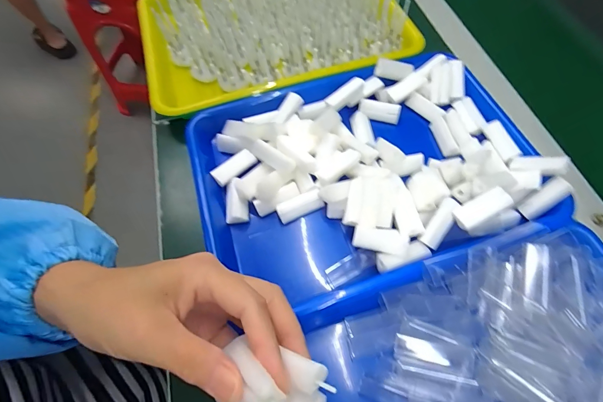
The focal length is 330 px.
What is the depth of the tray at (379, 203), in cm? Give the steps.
Edges: (211, 251), (564, 157)
Actual size ~ 36.7 cm
Apparent size = sqrt((564 - 211)**2 + (251 - 157)**2) = 365 px
Depth = focal length * actual size / apparent size = 330 * 36.7 / 365 = 33.2 cm
